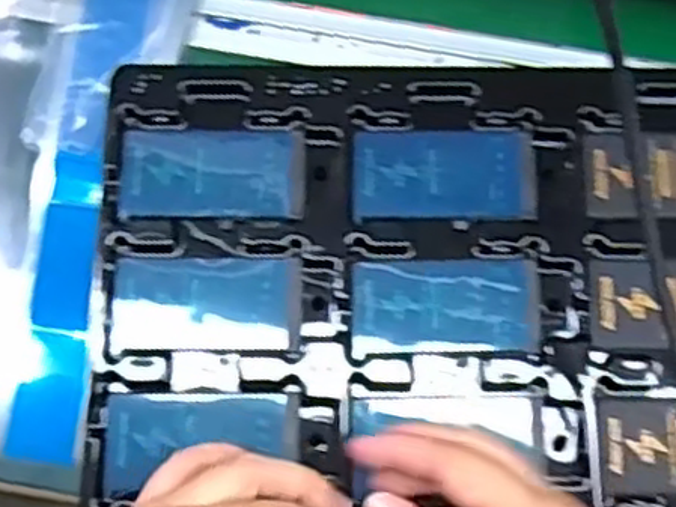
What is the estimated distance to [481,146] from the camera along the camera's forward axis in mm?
436

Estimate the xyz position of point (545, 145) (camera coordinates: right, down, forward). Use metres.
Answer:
(0.096, -0.050, 0.436)

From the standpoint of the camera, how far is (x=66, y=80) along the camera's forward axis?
1.934ft

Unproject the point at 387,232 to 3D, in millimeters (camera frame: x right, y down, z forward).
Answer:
(23, -10, 427)

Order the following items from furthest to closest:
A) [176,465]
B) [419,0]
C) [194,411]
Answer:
[419,0] > [194,411] > [176,465]

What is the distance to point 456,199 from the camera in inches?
16.98

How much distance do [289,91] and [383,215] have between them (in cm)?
7.3

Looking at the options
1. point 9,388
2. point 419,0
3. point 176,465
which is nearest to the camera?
point 176,465

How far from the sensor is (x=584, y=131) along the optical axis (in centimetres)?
43.4

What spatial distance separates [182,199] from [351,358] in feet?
0.348

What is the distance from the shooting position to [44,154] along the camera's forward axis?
58.1cm

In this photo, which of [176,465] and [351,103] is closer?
[176,465]

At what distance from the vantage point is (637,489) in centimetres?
40.2

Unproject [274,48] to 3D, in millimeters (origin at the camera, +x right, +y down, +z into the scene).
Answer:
(-41, -134, 618)

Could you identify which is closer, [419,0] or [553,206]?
[553,206]

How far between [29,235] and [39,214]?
0.015m

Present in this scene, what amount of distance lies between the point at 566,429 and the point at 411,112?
160mm

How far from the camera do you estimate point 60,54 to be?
0.591 meters

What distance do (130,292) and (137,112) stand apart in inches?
3.29

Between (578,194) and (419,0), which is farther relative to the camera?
(419,0)

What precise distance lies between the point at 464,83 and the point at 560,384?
14.4 centimetres

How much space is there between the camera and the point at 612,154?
1.429 feet

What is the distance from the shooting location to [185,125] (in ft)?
1.458
